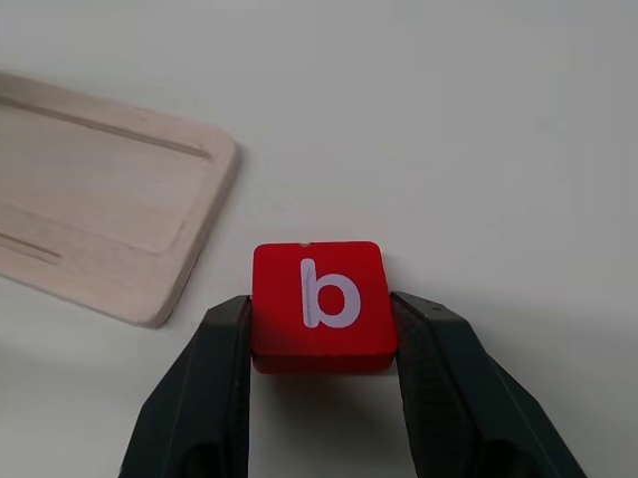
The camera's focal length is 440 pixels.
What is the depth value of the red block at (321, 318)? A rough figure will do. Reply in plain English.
From where the picture was taken, the red block at (321, 318) is about 10 cm away.

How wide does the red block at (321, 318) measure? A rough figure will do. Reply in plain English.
To grasp the red block at (321, 318), the gripper must open about 3 cm.

